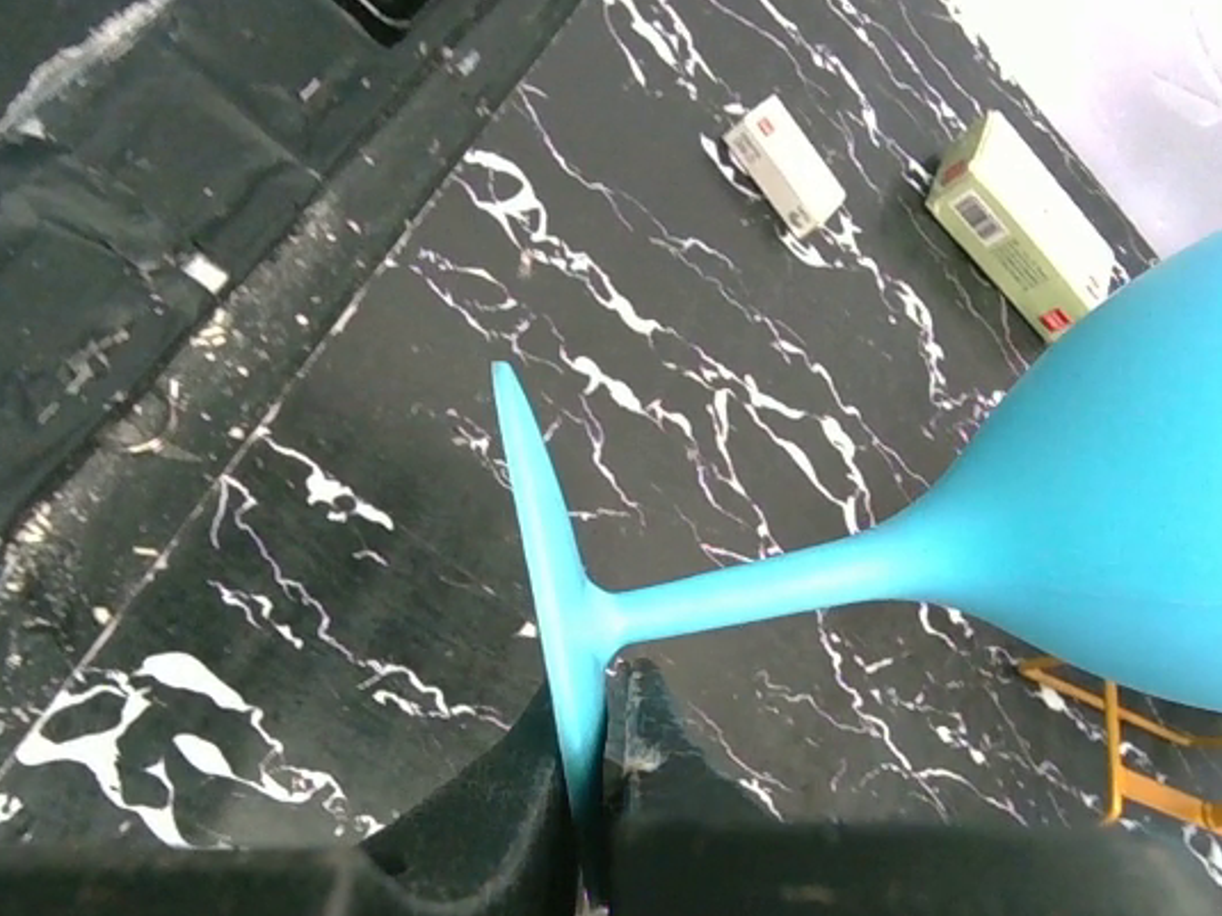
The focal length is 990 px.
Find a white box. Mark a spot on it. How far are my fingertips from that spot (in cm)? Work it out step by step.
Where the fingertips would meet: at (600, 671), depth: about 14.9 cm
White box: at (775, 154), depth: about 42.1 cm
Forward = object depth - fingertip depth = 42.1 - 14.9 = 27.2 cm
Right of the fingertips: about 6.0 cm
Down from the fingertips: about -18.8 cm
Distance = sqrt(forward^2 + right^2 + down^2) = sqrt(27.2^2 + 6.0^2 + (-18.8)^2) = 33.6 cm
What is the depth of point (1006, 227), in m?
0.503
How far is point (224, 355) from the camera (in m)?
0.276
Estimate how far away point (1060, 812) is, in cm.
44.5
